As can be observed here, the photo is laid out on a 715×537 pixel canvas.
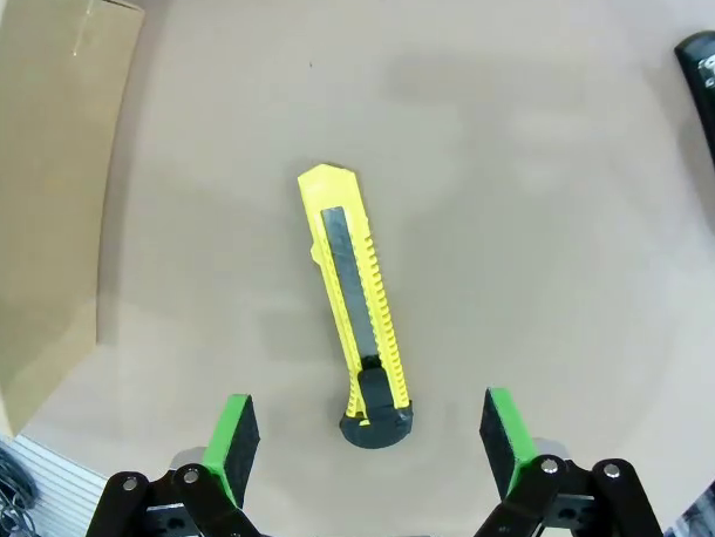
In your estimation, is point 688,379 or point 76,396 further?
point 76,396

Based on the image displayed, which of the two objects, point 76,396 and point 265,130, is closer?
point 265,130

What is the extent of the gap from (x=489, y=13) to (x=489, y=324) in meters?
0.136

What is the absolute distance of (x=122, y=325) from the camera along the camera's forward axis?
0.203 metres

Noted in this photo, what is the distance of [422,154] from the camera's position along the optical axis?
0.165 metres

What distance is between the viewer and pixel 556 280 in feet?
0.596

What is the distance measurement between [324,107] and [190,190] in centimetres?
6.8

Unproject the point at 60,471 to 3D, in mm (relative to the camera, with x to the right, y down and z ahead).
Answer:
(-445, 298, 471)

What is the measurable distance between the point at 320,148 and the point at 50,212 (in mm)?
113

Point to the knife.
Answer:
(353, 300)

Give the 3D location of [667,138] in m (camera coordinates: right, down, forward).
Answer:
(0.141, -0.061, 0.152)

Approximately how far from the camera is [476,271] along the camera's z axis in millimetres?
182

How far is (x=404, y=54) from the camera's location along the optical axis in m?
0.150

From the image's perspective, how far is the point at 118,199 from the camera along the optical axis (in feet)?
0.581

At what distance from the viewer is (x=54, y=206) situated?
140mm

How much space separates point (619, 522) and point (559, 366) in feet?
0.456

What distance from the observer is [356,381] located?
0.650 ft
